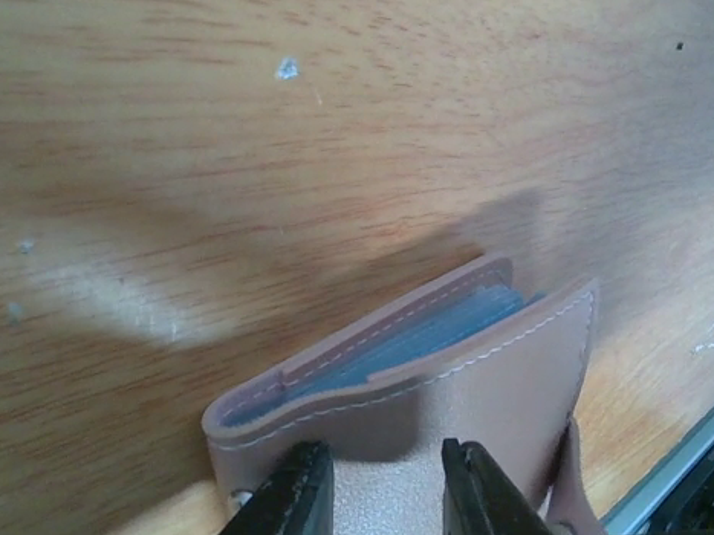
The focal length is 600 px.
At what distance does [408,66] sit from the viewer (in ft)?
0.31

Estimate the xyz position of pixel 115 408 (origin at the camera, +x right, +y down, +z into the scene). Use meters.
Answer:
(-0.032, 0.019, 0.081)

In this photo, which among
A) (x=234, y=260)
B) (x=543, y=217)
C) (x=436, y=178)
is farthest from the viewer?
(x=543, y=217)

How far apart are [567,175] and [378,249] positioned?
61 mm

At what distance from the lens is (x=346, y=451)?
9.8 cm

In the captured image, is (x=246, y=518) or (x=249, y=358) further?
(x=249, y=358)

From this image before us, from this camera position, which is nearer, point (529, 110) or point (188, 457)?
point (188, 457)

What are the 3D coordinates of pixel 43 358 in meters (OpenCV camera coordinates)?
(-0.037, 0.011, 0.072)

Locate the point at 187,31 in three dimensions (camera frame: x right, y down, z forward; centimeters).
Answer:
(-2.0, -2.7, 6.9)

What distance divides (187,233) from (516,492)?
5.3 cm

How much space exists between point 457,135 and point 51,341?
0.07 meters

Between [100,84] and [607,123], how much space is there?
12.1 cm

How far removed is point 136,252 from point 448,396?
0.186 feet

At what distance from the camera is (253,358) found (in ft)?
0.31

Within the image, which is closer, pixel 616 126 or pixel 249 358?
pixel 249 358

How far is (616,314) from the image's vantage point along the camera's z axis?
196 mm

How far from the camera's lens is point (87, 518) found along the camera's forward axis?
8.5 centimetres

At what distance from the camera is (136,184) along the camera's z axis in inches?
2.84

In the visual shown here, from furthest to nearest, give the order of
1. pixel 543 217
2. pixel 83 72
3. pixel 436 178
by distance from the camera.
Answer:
1. pixel 543 217
2. pixel 436 178
3. pixel 83 72

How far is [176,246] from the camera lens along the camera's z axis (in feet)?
0.26

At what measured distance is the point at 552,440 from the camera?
0.433 ft

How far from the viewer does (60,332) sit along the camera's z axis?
73 mm
